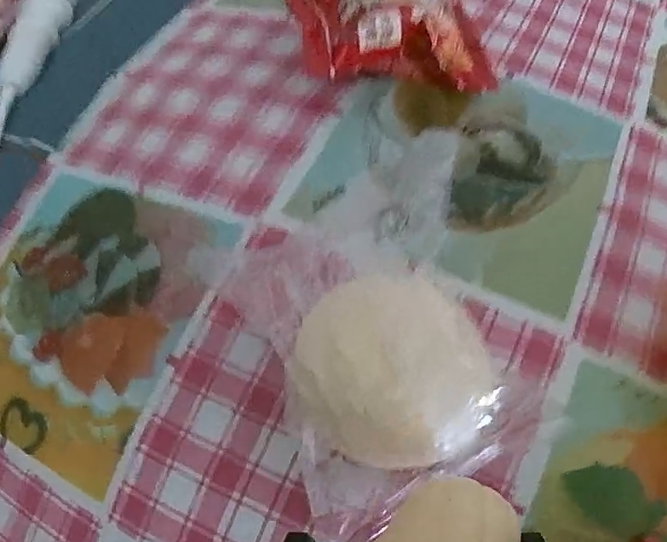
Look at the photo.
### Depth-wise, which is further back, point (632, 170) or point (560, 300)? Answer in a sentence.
Comparing point (632, 170) with point (560, 300), the object at greater depth is point (632, 170).

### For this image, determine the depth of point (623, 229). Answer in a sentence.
As far as I can tell, point (623, 229) is 0.187 meters from the camera.

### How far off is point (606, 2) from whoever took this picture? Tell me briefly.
In camera coordinates, point (606, 2) has a depth of 0.259 meters.

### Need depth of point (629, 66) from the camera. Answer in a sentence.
From the viewpoint of this photo, point (629, 66) is 0.235 meters away.

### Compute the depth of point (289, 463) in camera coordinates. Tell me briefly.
Along the camera's viewing axis, point (289, 463) is 0.157 meters out.

